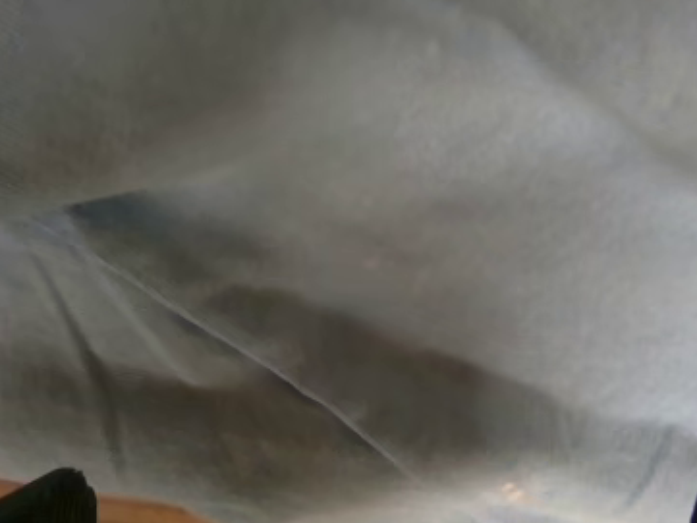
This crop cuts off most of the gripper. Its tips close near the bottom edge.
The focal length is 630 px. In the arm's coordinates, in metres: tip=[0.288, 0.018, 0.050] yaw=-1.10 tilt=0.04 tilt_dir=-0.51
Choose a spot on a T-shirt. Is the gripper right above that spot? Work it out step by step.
T-shirt: at (418, 244)
Going straight down, the gripper lands at: (383, 321)
Error right in the image ≈ 0.008 m
Error up in the image ≈ 0.020 m
Image right, in the arm's axes = (cos(yaw), sin(yaw)) = (cos(-1.10), sin(-1.10)) = (0.454, -0.891)
Image up, in the arm's axes = (-sin(yaw), cos(yaw)) = (0.891, 0.454)
Move = error right × image right + error up × image up = 0.008 × (0.454, -0.891) + 0.020 × (0.891, 0.454) = (0.021, 0.002) m
Goal = tip + move = (0.288, 0.018) + (0.021, 0.002) = (0.309, 0.020) m
Length of the move = √(0.021² + 0.002²) = 0.021 m
Lined up (within 0.02 m)? 0.021 ≥ 0.02, so no
